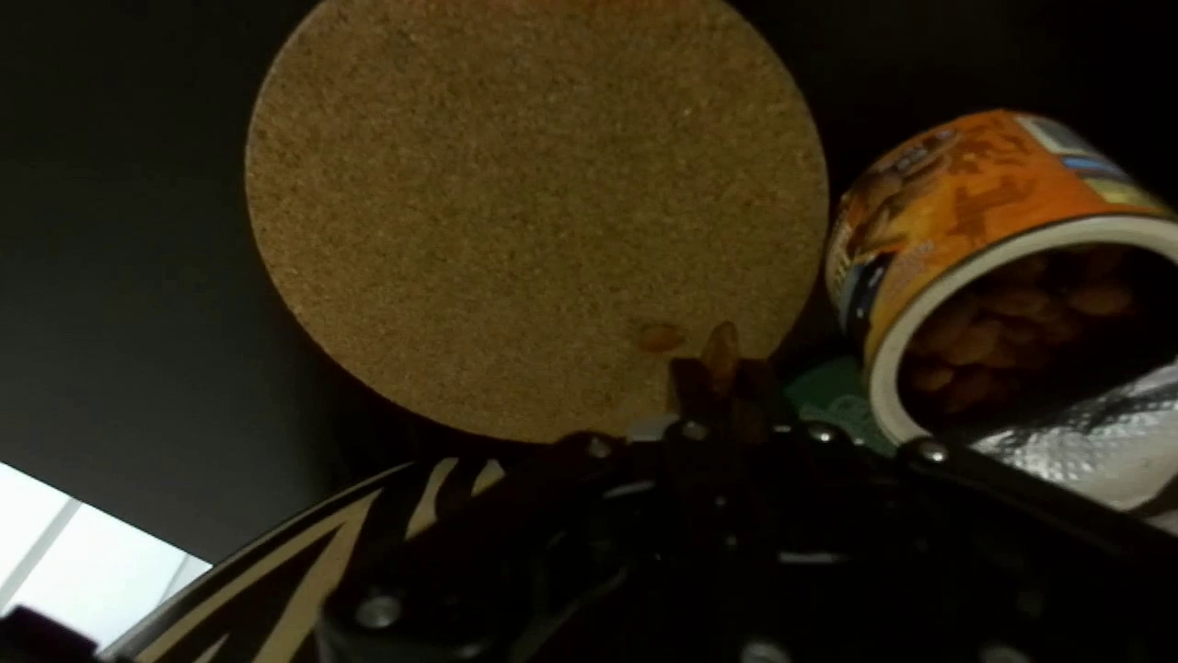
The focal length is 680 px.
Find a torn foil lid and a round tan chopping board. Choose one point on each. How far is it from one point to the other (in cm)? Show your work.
Torn foil lid: pixel (1098, 447), depth ≈ 17.8 cm
Round tan chopping board: pixel (537, 168), depth ≈ 19.5 cm
Gap across the image ≈ 16.8 cm
Depth gap = 19.5 − 17.8 = 1.7 cm
Total distance = √(gap across the image² + depth gap²) = √(16.8² + 1.7²) = 16.9 cm
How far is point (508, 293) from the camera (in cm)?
22.4
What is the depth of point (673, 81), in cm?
17.8
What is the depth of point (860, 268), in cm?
18.4
